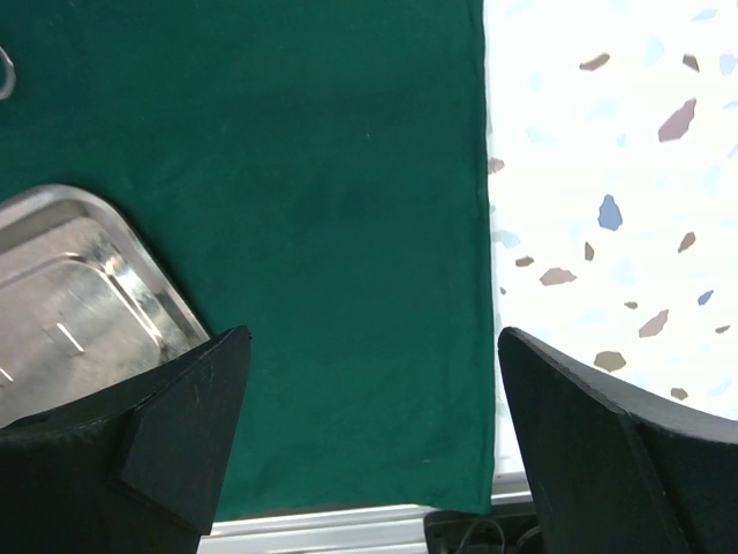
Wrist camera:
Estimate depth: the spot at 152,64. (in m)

0.215 m.

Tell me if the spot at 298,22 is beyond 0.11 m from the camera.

Yep.

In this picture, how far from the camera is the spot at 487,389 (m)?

0.300 m.

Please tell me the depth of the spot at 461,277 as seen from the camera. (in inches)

10.4 in.

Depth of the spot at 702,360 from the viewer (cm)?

29.0 cm.

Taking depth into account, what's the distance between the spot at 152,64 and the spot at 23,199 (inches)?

4.1 in.

